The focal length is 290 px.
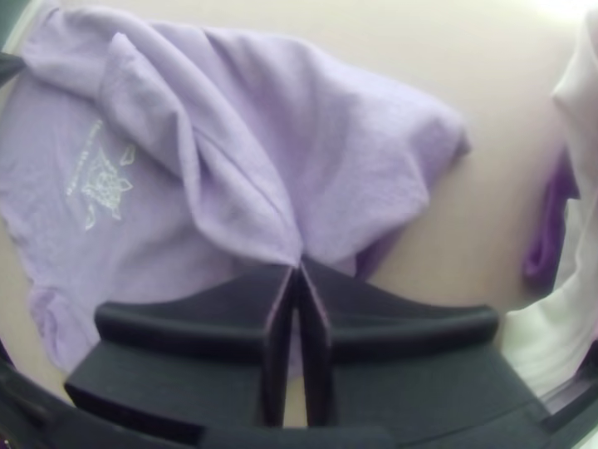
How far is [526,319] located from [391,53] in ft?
0.503

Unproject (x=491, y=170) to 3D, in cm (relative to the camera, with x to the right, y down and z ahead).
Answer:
(10.3, -2.6, 12.6)

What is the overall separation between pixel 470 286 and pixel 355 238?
0.072 meters

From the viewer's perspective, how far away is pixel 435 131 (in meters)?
0.114

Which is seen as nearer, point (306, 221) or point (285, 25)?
point (306, 221)

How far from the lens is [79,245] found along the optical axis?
0.610 ft

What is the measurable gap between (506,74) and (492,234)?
0.099 m

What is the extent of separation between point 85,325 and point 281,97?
0.237 metres

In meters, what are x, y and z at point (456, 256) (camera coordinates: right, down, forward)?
(0.080, 0.018, 0.130)

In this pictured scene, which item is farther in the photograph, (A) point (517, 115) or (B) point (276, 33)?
(B) point (276, 33)

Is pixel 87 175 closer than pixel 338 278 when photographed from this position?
No

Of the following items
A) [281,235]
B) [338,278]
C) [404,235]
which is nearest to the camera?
[338,278]

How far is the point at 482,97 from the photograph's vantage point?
126 millimetres

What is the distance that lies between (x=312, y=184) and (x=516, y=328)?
11.0cm

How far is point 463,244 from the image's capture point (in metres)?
0.129

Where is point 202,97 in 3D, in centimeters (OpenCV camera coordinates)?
(-5.1, -6.5, 13.3)

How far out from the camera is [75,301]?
0.184m

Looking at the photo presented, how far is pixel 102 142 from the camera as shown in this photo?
0.183 metres

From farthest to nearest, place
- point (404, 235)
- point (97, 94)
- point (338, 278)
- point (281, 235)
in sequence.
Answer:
point (97, 94) > point (404, 235) > point (281, 235) > point (338, 278)

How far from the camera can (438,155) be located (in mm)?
120

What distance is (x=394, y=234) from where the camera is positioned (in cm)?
13.7

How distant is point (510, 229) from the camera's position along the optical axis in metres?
0.123

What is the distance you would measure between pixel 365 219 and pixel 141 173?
14.7cm
